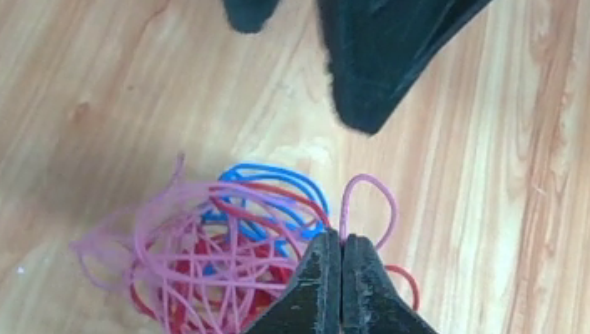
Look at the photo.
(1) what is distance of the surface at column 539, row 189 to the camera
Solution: About 0.325 meters from the camera.
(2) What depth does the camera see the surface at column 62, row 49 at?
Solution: About 0.292 meters.
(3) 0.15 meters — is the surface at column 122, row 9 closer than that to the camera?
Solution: No.
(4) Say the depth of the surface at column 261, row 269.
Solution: That's 0.272 meters.
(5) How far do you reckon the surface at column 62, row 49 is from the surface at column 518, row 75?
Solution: roughly 0.206 meters
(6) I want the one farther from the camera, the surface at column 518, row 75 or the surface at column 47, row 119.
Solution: The surface at column 518, row 75, I'd say.
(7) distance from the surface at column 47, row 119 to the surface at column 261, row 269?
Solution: They're about 0.099 meters apart.
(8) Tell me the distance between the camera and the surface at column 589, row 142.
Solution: The depth is 0.341 meters.
